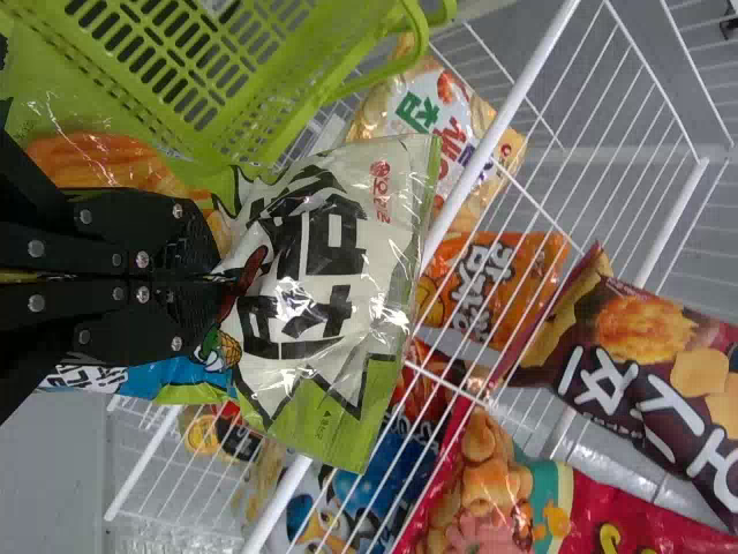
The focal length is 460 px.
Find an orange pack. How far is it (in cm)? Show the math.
Location: (528, 266)
Edge pixels: (470, 338), (506, 233)
Apparent size = sqrt((506 - 470)**2 + (338 - 233)**2) = 111 px
Actual size ~ 13.7 cm
Depth = focal length * actual size / apparent size = 460 * 13.7 / 111 = 56.8 cm
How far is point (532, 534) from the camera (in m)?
0.339
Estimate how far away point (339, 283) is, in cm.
18.6
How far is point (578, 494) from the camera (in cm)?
35.6
